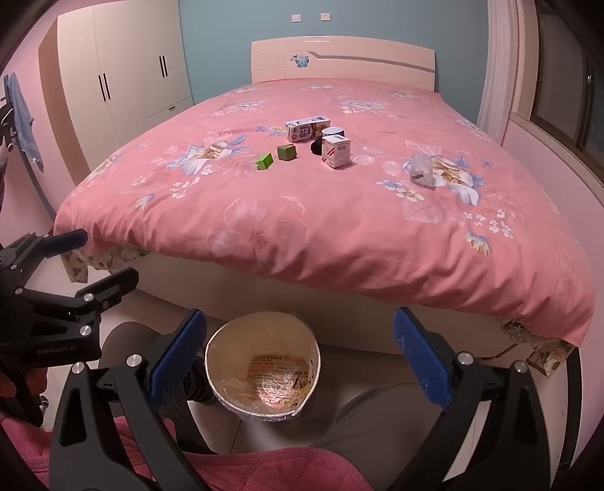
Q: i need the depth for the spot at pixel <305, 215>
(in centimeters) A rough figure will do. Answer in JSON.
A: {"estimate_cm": 32}
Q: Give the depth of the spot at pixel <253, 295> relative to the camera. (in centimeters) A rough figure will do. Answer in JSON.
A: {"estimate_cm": 57}
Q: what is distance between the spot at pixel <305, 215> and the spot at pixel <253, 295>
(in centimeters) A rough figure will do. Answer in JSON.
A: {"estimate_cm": 33}
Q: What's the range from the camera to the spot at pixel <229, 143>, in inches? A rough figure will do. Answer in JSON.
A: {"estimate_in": 23}
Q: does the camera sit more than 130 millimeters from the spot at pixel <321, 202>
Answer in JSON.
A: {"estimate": true}
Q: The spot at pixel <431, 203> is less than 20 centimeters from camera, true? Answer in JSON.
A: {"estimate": false}
